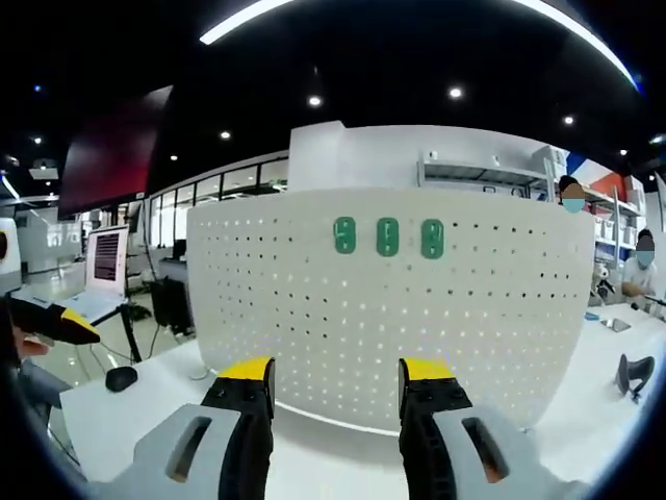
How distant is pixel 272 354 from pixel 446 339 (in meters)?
0.265

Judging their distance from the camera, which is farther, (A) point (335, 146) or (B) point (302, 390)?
(A) point (335, 146)

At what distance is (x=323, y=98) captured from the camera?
2.366 metres

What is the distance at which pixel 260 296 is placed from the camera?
0.319 meters

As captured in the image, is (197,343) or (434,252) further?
(197,343)

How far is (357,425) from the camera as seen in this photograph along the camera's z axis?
288 mm

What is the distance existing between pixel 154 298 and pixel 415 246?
110.43 inches

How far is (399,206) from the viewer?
0.780 feet

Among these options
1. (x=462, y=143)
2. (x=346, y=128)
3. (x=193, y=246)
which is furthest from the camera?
(x=346, y=128)

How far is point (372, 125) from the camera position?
2.493 metres

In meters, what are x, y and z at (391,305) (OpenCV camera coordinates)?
(0.066, 0.056, 0.252)

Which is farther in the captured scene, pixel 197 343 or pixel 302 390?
pixel 197 343

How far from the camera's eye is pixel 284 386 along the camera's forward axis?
0.327 m

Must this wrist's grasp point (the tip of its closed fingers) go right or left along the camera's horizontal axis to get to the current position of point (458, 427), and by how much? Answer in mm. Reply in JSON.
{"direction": "right", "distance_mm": 24}

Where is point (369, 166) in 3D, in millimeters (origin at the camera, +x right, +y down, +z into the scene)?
(422, -1161, 2583)

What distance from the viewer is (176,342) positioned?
5.612 ft

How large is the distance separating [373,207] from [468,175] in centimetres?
243.2

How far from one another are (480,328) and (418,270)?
0.110 meters

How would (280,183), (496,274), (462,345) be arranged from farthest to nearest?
(280,183), (462,345), (496,274)

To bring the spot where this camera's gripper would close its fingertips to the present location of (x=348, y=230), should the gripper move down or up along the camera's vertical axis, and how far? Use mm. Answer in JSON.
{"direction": "up", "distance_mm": 88}

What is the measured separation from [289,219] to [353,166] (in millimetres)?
2628

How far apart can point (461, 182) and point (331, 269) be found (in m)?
2.644

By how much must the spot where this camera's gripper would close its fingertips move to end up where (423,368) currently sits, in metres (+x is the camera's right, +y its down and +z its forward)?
(0.029, -0.004, -0.039)

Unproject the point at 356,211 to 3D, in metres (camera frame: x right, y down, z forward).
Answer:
(0.024, -0.055, 0.256)

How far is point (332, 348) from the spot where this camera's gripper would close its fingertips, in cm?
17.3

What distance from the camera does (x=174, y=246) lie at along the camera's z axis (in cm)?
225.5

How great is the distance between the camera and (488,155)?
206.6cm
